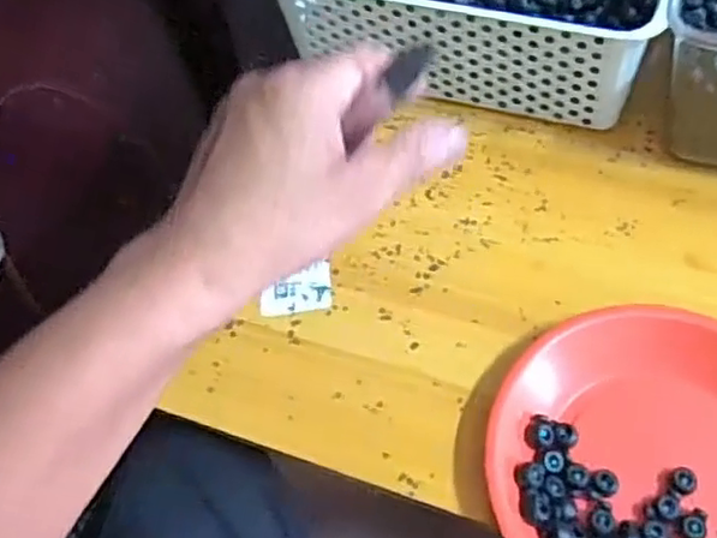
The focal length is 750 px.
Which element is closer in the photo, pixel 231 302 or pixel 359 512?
pixel 231 302

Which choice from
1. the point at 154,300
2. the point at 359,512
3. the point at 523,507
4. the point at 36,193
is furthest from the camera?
the point at 359,512

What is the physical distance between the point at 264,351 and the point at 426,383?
11.4cm

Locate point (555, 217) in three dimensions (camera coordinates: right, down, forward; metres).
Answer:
(0.145, -0.037, 0.542)

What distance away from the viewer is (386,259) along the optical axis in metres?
0.544

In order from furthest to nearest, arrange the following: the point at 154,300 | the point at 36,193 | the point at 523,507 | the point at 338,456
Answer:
the point at 36,193 > the point at 338,456 > the point at 523,507 > the point at 154,300

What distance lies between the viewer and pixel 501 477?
432mm

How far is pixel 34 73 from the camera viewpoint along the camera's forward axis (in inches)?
22.54

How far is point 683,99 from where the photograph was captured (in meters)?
0.489

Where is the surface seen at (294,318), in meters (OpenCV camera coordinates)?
(-0.043, 0.034, 0.531)

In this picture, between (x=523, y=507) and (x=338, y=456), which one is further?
(x=338, y=456)

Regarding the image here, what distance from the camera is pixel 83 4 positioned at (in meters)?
0.587

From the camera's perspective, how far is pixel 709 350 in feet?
1.455

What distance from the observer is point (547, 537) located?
1.362 ft

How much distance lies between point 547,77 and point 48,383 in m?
0.403

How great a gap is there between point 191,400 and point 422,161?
0.267 metres

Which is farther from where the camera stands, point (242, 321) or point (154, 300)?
point (242, 321)

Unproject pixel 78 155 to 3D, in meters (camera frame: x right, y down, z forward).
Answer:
(-0.225, -0.092, 0.626)

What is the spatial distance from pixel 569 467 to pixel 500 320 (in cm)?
11.1

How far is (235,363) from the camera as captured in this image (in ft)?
1.707

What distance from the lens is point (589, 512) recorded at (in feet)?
1.412

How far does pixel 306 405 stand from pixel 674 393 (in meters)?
0.230

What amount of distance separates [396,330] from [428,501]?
0.114 m
